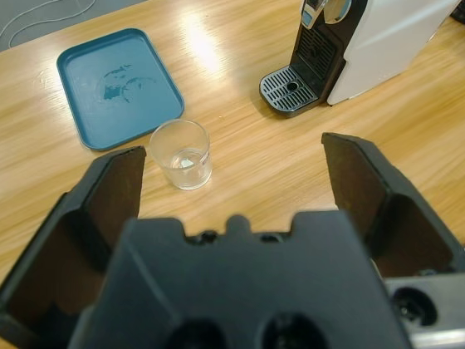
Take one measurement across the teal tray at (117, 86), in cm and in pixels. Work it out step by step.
Physical size ≈ 17.4 cm
Edges: (70, 107), (165, 67)
Size in the image = sqrt((165 - 70)^2 + (107 - 67)^2) = 103 px
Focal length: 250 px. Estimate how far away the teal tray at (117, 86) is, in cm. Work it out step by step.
Depth = focal length * physical size / size in the image = 250 * 17.4 / 103 = 42.2 cm
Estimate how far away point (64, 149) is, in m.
0.386
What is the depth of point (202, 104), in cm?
42.4
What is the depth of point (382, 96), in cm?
43.2
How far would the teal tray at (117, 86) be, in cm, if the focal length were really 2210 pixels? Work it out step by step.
Depth = focal length * physical size / size in the image = 2210 * 17.4 / 103 = 373.3 cm
